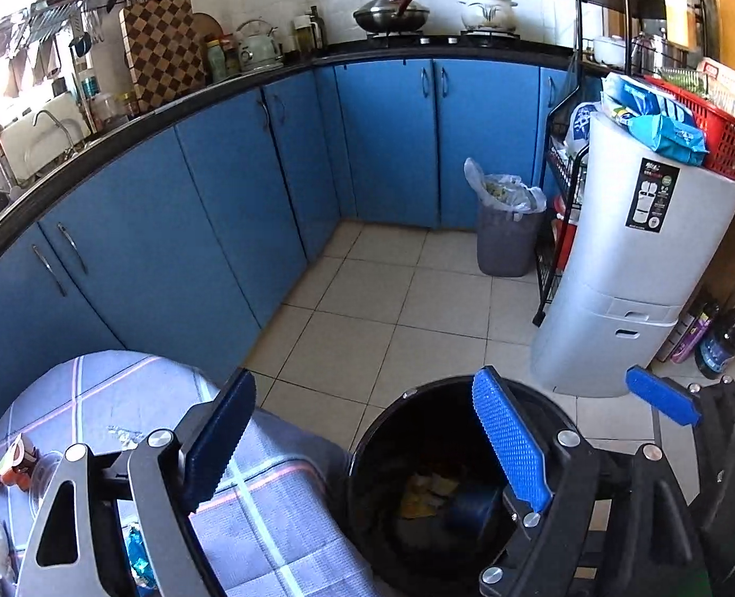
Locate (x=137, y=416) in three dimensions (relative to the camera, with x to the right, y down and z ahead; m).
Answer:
(-0.204, 0.106, 0.225)

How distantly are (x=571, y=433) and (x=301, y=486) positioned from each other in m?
0.171

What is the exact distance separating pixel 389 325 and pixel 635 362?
30.35 inches

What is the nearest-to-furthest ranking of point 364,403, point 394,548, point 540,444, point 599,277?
point 540,444
point 394,548
point 599,277
point 364,403

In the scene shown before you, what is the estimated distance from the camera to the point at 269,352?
3.392ft

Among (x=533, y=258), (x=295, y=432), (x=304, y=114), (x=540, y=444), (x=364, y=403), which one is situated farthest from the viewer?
(x=533, y=258)

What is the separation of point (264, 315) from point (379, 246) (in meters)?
0.580

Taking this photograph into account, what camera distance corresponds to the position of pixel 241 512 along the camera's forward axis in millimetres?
170

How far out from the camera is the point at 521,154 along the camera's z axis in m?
1.030

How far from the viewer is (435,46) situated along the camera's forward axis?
34.84 inches

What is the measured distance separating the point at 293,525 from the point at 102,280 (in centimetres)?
58.7

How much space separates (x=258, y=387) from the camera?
37.16 inches

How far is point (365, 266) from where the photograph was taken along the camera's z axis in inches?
51.08

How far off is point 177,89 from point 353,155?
0.767m

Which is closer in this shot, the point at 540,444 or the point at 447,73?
the point at 540,444

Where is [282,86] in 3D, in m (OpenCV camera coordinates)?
(-0.276, -0.691, 0.877)

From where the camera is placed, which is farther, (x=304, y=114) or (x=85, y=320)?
(x=304, y=114)

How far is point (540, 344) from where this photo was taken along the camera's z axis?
32.63 inches

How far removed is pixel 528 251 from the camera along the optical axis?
1.065 metres

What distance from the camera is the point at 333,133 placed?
1206 millimetres

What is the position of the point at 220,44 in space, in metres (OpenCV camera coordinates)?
(-0.662, -1.146, 1.034)

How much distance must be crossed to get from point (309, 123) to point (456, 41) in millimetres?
665

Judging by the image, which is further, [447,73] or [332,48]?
[332,48]
